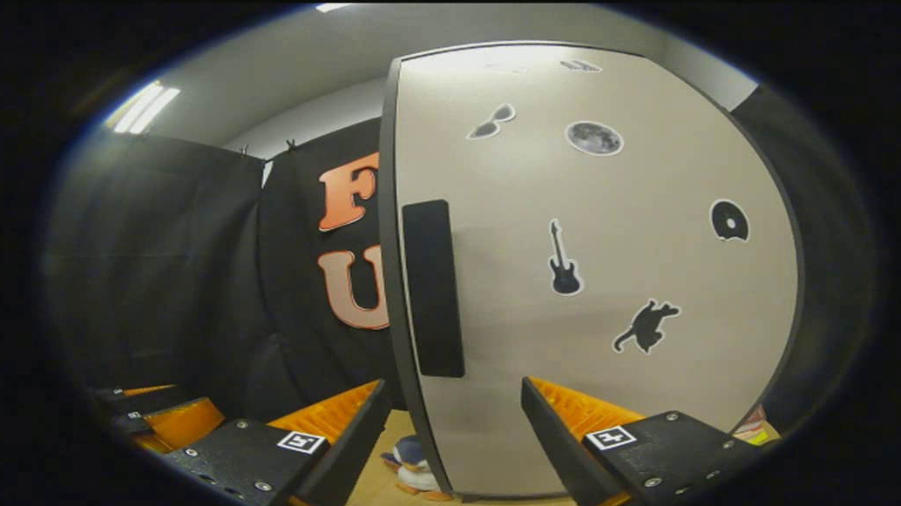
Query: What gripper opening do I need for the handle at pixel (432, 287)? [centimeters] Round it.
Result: ~3 centimeters
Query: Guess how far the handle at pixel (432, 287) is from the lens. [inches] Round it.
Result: ~7 inches
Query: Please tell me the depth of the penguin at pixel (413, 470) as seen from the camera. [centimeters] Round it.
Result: ~37 centimeters
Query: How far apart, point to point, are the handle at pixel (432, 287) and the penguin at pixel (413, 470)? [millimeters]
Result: ~420 millimeters
